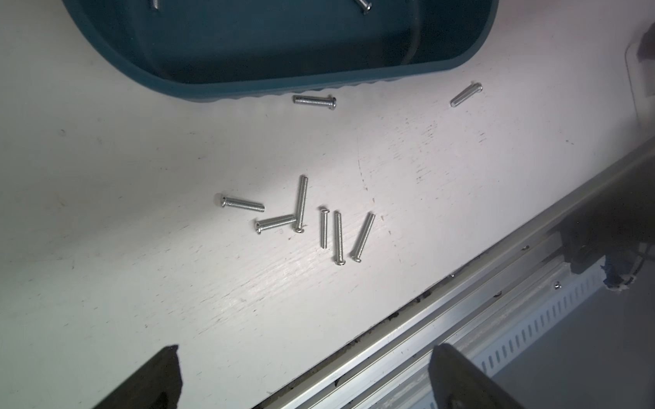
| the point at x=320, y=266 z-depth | 22.9 centimeters. |
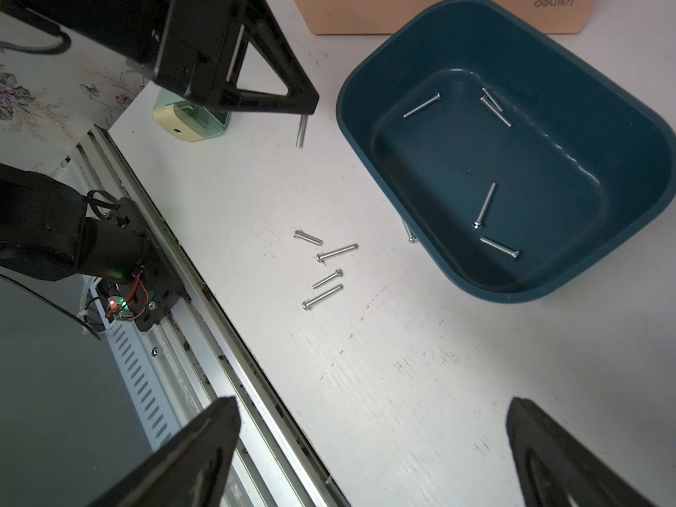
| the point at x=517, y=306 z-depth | 22.3 centimeters. |
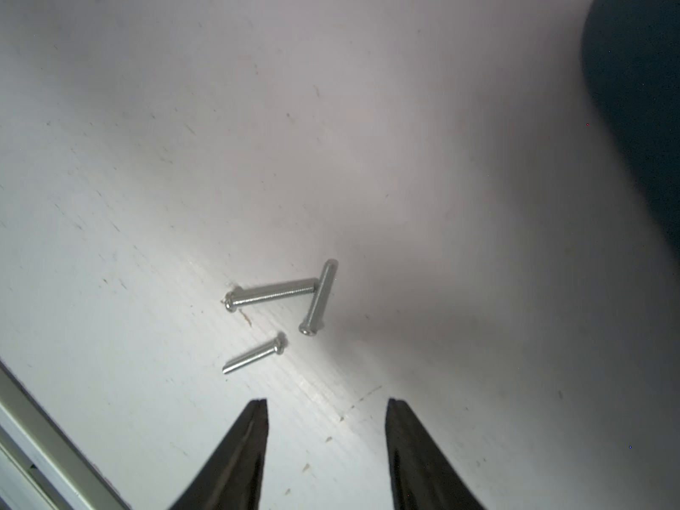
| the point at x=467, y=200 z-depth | 13.6 centimeters. |
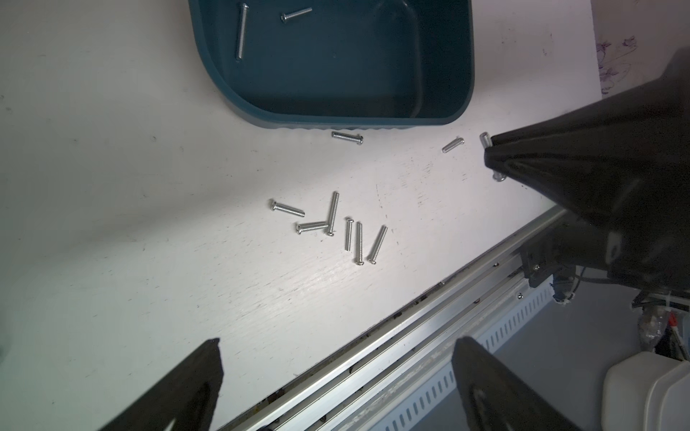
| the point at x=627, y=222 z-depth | 12.8 centimeters. |
